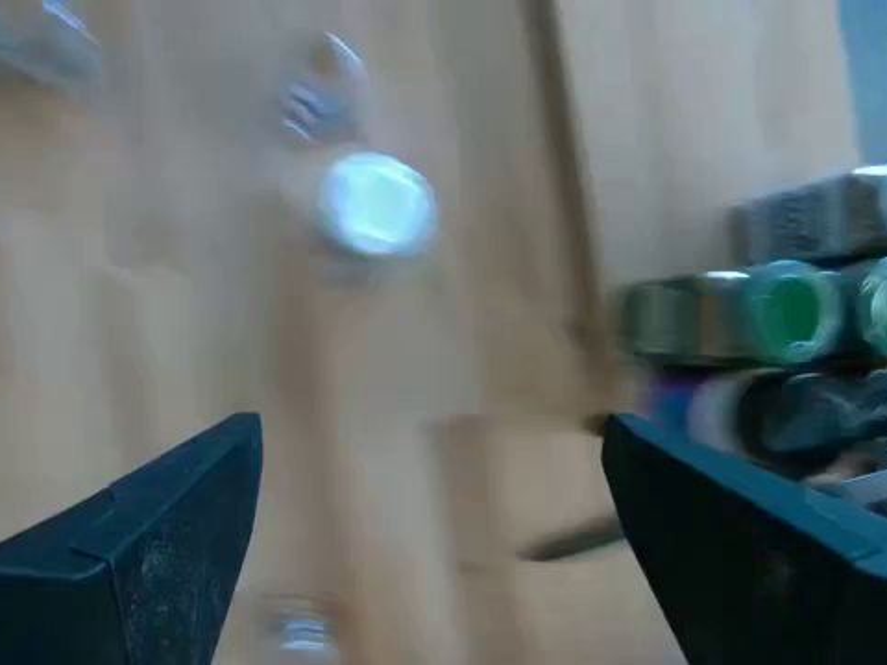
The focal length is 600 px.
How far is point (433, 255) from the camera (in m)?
0.383
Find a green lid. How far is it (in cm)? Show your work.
Position in the image: (793, 294)
Endpoints: (792, 261), (792, 362)
Size in pixels = 362 − 261 = 101 px
Physical size ≈ 4.4 cm
Depth = focal length × physical size / size in pixels = 600 × 4.4 / 101 = 26.1 cm
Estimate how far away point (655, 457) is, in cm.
8.8
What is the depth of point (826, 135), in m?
0.383
